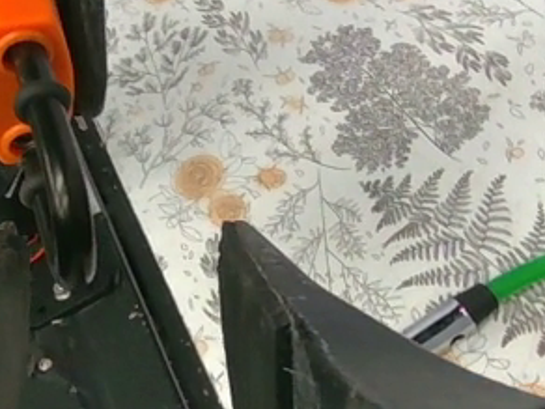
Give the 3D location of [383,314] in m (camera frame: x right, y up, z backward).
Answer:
(0.064, -0.065, -0.514)

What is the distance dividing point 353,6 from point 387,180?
171mm

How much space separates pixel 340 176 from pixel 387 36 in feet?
0.43

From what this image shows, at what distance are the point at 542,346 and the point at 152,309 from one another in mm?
240

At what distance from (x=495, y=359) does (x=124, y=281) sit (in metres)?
0.24

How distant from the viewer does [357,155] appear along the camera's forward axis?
1.905 feet

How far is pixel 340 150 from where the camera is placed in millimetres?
586

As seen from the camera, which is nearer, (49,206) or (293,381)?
(293,381)

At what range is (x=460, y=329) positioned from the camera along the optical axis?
19.01 inches

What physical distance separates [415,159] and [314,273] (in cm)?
10.5

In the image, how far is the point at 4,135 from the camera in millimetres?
154

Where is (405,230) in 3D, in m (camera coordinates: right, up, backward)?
(0.082, -0.016, -0.541)

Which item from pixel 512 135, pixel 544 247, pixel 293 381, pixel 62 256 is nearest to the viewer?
pixel 293 381

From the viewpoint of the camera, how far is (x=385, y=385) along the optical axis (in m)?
0.08

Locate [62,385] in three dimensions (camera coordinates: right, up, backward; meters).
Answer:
(-0.141, -0.121, -0.535)

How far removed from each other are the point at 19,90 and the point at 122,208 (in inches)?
18.78

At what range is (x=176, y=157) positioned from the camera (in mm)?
621

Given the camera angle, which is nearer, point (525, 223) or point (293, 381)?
point (293, 381)

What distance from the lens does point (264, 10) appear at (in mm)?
684

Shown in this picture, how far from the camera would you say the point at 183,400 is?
1.695ft

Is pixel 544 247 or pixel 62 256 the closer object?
pixel 62 256

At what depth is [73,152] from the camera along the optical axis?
0.441 ft

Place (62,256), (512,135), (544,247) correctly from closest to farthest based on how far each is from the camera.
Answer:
(62,256)
(544,247)
(512,135)
